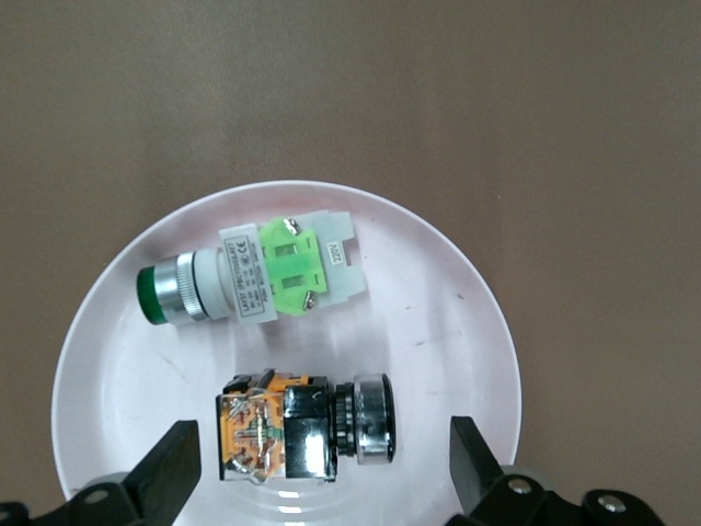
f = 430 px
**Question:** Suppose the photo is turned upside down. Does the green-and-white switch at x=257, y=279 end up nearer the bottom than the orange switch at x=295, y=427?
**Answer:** yes

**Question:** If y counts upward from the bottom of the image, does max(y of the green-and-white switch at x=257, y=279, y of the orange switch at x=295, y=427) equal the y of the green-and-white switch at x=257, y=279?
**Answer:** yes

